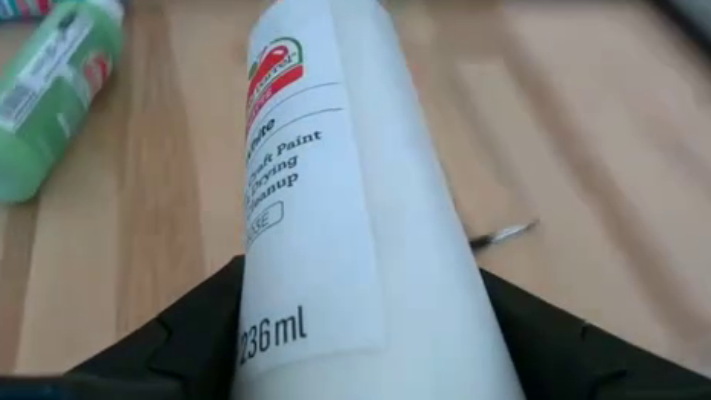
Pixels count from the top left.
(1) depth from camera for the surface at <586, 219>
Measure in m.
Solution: 0.352 m.
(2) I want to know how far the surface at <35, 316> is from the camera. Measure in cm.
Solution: 23.1 cm.
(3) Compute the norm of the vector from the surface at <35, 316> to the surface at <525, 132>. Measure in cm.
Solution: 34.9 cm.
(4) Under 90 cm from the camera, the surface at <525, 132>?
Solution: Yes.
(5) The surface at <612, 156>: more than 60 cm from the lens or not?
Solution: No.
